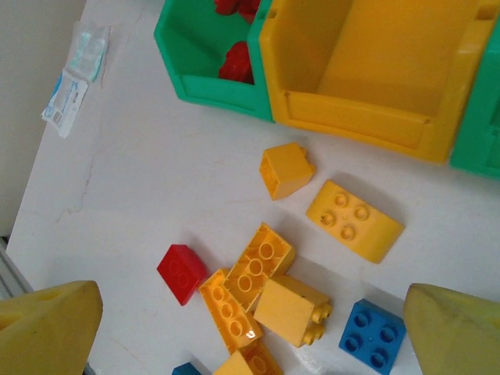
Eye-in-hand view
Prompt: If the small yellow cube at (285, 169) is to end up where the red lego at (181, 269) is now, must it go right or left in the camera view?
Response: left

Prompt: If someone denied that the red lego at (181, 269) is nearer the camera than the blue brick at (373, 332), would they be right or wrong?
Response: right

Prompt: Would it be false to say the red lego at (181, 269) is to the right of the small yellow cube at (285, 169) from the camera's view?
Response: yes

Prompt: Viewed in portrait after a clockwise quarter-turn, does the blue brick at (373, 332) lie toward the top or bottom?
Response: bottom

Prompt: Should the camera swing left or right to carry the blue brick at (373, 332) away from the centre of the view?
Response: left

